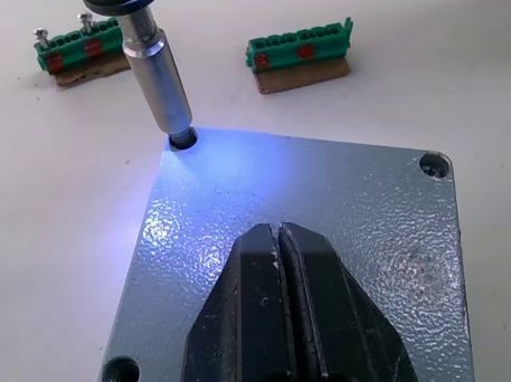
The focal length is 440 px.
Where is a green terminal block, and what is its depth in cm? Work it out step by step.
Location: (273, 53)
Edge pixels: (247, 59), (350, 36)
Span in the image = √((350 − 247)² + (59 − 36)²) = 106 px
Real span ≈ 4.3 cm
Distance = focal length × real span / span in the image = 440 × 4.3 / 106 = 17.8 cm
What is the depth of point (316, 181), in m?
0.111
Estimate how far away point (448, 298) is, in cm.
9.0
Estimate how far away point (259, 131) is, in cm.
17.3
